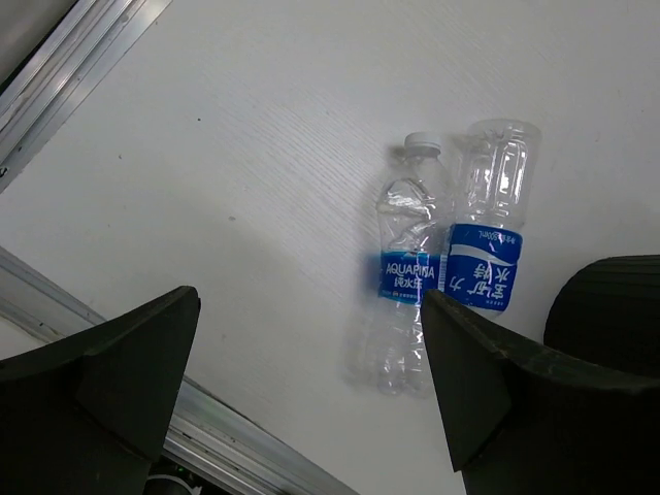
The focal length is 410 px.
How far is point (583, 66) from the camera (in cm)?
41.7
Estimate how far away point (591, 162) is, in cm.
42.3
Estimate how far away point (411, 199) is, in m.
0.382
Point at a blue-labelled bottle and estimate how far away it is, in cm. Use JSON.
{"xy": [500, 152], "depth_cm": 37.6}
